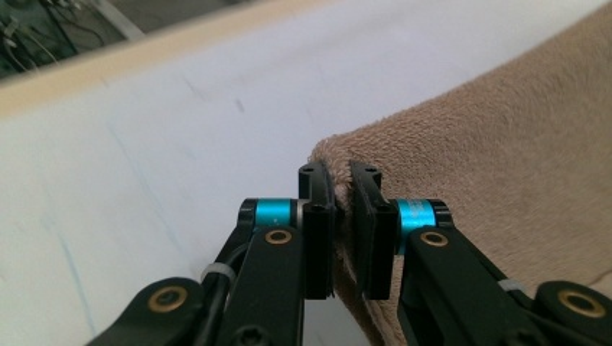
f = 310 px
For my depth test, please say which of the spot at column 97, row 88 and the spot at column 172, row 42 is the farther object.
spot at column 172, row 42
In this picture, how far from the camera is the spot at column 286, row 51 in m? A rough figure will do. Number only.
0.30
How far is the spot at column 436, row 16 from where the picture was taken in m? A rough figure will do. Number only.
0.35
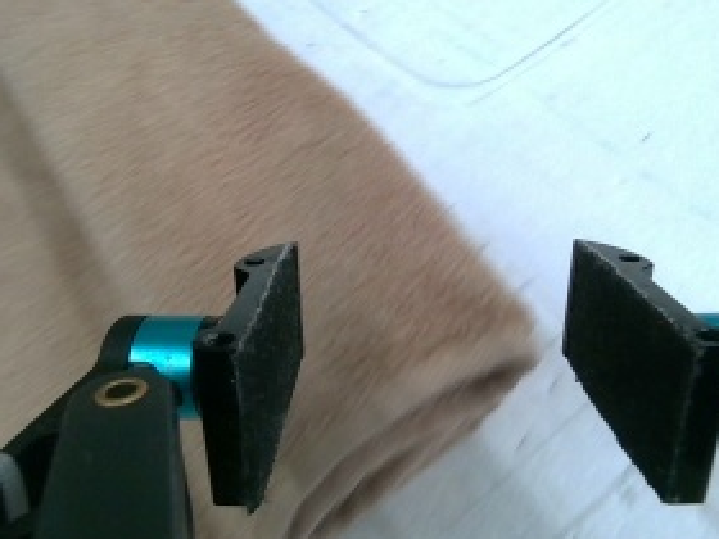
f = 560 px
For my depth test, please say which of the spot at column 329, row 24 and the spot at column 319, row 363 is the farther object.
spot at column 329, row 24
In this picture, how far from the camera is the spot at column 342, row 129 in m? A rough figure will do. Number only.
0.17
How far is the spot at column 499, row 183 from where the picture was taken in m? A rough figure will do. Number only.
0.20
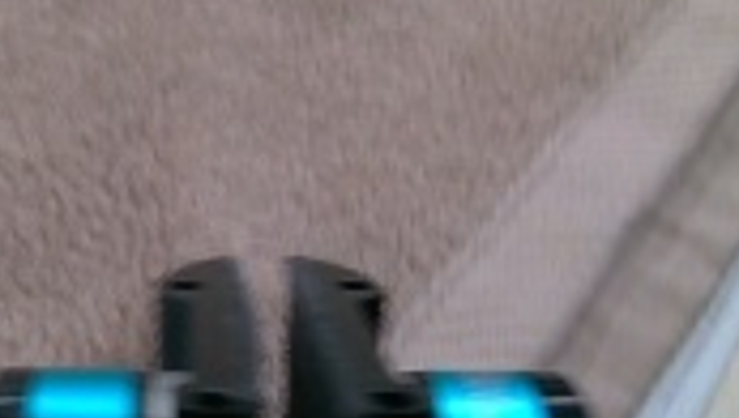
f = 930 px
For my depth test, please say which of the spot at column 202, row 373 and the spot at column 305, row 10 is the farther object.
spot at column 305, row 10
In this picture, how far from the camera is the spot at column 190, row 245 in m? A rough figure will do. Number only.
0.13
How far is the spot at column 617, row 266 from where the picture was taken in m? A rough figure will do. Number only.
0.16
